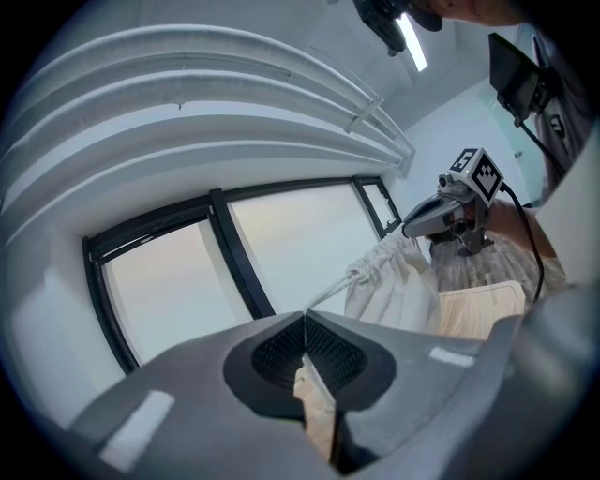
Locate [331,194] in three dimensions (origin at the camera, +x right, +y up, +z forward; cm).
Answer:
(33.7, 50.7, 143.2)

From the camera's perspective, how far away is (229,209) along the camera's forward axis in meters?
0.864

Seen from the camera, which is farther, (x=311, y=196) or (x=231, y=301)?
(x=311, y=196)

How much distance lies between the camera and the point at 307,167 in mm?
1020

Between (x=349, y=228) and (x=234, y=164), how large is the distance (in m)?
1.179

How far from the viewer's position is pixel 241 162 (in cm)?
66.6

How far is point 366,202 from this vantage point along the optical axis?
5.528ft

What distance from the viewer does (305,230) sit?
3.685 ft

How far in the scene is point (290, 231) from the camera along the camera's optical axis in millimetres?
1051

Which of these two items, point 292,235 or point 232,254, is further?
point 292,235

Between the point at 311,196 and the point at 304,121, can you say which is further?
the point at 311,196

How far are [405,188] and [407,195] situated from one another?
6.58 inches

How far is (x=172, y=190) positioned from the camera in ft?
1.873

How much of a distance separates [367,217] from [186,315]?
195.6 cm

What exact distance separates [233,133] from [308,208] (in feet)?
2.602

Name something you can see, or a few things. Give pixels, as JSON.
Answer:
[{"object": "bag", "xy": [398, 286]}, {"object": "cord", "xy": [329, 294]}]

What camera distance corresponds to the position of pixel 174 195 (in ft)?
2.000

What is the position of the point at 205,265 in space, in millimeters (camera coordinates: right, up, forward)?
(-526, -131, 706)
